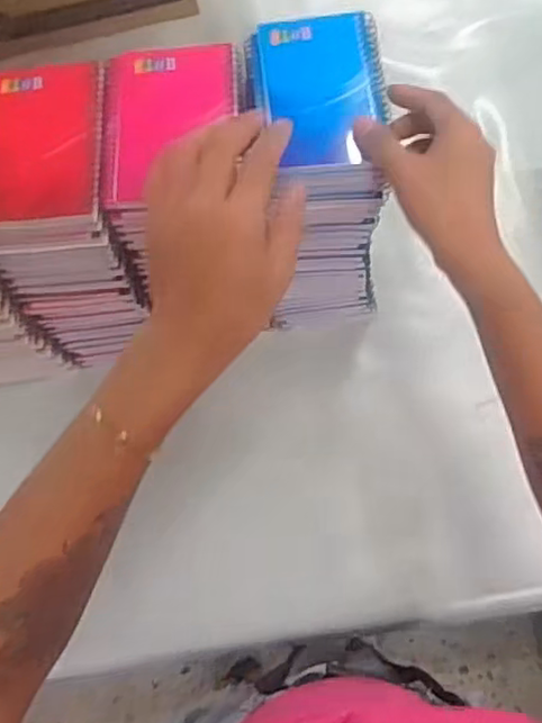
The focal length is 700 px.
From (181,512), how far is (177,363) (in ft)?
0.897

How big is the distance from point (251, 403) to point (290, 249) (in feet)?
0.884

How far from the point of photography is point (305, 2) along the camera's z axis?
2.811 ft

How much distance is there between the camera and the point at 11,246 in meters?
0.507

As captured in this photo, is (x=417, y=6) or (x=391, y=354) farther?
(x=417, y=6)

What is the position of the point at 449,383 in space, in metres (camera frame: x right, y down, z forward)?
(0.175, 0.022, 0.673)

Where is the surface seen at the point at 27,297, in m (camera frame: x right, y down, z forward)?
(-0.193, -0.052, 0.578)

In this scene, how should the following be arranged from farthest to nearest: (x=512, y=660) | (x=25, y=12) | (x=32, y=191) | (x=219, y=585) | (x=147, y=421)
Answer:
(x=512, y=660) → (x=25, y=12) → (x=219, y=585) → (x=32, y=191) → (x=147, y=421)

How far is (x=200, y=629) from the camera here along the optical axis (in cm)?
59.2

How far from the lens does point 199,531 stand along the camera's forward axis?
628 mm

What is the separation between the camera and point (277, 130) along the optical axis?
0.423 meters

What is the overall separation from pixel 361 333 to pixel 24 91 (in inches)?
13.87

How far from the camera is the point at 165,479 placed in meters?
0.644

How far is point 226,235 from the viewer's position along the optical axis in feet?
1.283

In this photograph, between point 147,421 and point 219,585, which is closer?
point 147,421

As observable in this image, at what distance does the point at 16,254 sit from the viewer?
1.698ft

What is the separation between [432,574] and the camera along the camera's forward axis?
0.611 metres

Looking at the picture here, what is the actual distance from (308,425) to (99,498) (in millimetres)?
289

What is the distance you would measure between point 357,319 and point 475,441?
0.165m

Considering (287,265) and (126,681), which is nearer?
(287,265)

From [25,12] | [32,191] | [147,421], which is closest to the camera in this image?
[147,421]

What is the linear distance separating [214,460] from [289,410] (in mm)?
83

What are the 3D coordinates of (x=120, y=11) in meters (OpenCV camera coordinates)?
(-0.172, -0.404, 0.815)
